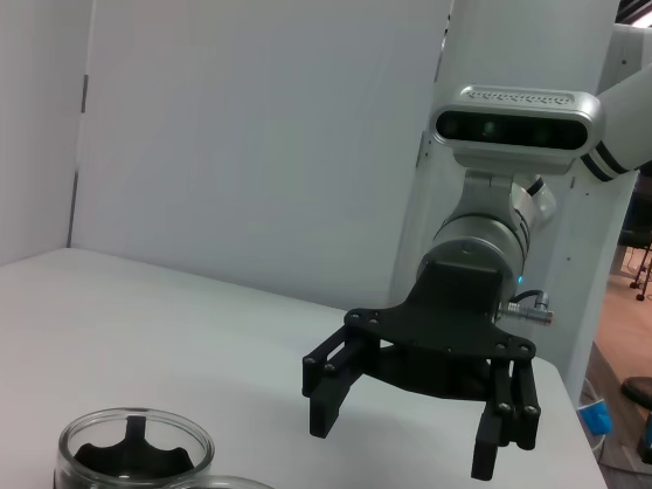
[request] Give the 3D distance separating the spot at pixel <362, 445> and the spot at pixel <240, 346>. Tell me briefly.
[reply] 7 in
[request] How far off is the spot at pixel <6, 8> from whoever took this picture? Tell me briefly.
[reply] Looks like 26 in.
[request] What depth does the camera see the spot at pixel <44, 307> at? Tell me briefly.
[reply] 26 in from the camera.
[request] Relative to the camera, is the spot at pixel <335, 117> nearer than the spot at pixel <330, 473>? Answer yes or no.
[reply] no
